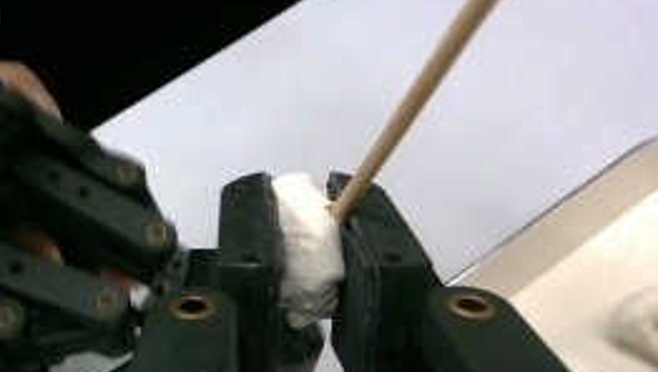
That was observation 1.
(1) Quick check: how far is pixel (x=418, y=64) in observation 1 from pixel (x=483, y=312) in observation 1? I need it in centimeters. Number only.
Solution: 29
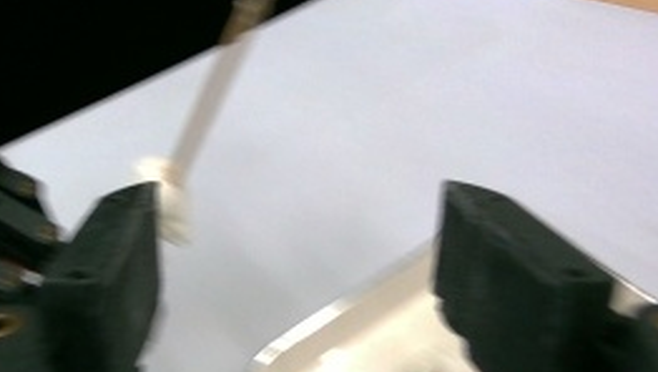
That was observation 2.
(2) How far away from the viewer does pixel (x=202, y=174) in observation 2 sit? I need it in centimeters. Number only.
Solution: 36
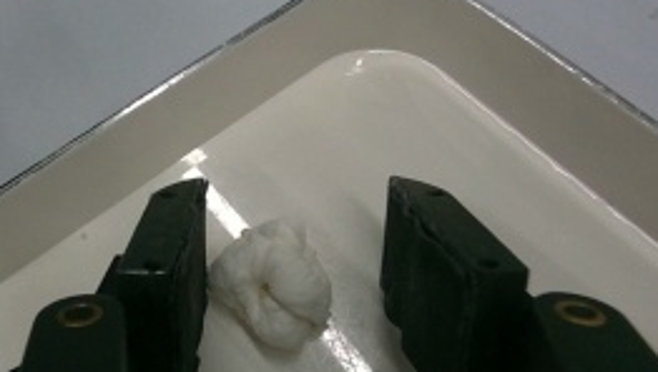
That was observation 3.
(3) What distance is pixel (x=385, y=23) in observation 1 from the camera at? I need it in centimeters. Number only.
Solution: 40
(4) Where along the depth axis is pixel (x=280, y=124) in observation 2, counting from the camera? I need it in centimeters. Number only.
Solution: 39
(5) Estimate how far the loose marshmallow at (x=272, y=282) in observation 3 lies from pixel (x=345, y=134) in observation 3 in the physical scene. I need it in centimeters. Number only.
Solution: 5
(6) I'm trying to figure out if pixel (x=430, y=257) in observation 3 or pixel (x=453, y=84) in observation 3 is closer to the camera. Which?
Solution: pixel (x=430, y=257) in observation 3
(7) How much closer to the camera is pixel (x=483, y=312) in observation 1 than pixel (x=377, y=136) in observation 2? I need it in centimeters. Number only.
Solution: 29
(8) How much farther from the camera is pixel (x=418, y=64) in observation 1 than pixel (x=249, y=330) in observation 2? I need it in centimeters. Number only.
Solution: 8
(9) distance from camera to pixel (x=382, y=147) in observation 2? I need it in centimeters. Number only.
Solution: 35
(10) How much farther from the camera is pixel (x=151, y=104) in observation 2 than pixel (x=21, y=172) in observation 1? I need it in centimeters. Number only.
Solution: 32
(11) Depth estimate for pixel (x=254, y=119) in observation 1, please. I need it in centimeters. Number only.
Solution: 36
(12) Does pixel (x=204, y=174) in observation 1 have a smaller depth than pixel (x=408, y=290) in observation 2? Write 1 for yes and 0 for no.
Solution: 0
